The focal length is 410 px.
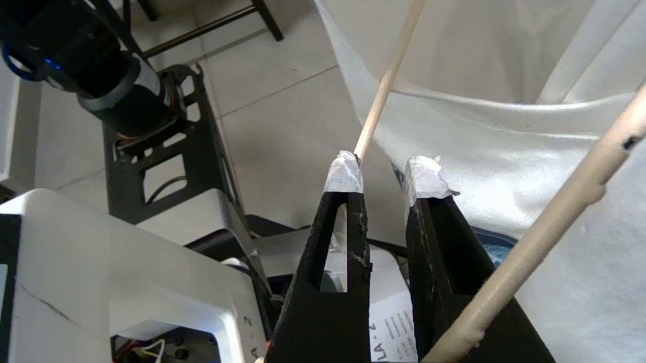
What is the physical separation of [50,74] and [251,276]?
0.278 meters

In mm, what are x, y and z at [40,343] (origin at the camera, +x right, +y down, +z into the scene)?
(-121, 70, 183)

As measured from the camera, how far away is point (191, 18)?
4.724 ft

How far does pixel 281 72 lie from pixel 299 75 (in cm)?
6.1

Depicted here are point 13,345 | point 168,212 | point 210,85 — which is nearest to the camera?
point 13,345

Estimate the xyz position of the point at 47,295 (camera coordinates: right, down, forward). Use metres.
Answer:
(-0.127, 0.053, 0.197)

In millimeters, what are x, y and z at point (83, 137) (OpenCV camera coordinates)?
(-757, -139, 1346)

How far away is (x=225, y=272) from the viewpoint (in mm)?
382

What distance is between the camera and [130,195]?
0.513 meters

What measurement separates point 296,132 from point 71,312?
90.9 centimetres

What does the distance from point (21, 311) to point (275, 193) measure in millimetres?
841

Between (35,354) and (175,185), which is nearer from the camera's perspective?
(35,354)

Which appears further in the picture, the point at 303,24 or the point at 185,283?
the point at 303,24

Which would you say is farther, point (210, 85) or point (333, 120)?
point (210, 85)

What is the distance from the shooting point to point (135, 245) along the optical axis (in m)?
0.272

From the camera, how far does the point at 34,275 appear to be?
7.69 inches

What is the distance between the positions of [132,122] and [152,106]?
0.030 metres

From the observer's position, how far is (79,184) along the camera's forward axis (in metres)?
1.254

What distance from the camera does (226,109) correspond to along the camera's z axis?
1.199 m

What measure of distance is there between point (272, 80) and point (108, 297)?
40.56 inches

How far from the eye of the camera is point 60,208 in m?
0.225

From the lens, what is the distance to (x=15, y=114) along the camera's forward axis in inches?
53.81

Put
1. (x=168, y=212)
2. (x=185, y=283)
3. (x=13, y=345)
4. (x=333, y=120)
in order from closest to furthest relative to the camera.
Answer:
1. (x=13, y=345)
2. (x=185, y=283)
3. (x=168, y=212)
4. (x=333, y=120)
